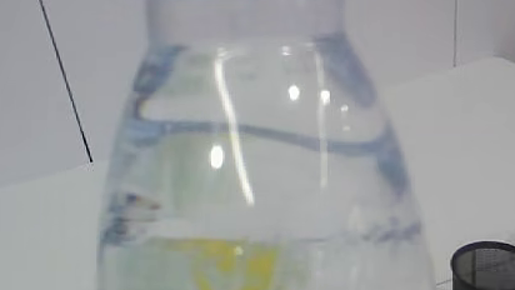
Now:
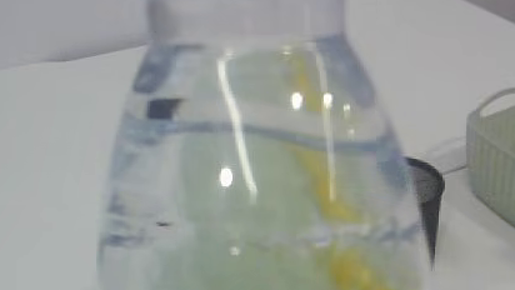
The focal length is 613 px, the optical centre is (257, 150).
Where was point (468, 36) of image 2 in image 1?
out of view
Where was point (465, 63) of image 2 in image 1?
out of view
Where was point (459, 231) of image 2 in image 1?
out of view
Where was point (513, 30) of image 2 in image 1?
out of view
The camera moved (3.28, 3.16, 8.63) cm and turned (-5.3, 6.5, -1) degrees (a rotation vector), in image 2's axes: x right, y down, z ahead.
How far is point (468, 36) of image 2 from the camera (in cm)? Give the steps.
Same point in image 1: out of view, so can't triangulate
Depth by eye ≈ 106.5 cm
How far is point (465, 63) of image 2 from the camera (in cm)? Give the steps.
Same point in image 1: out of view, so can't triangulate
Depth by eye ≈ 98.3 cm
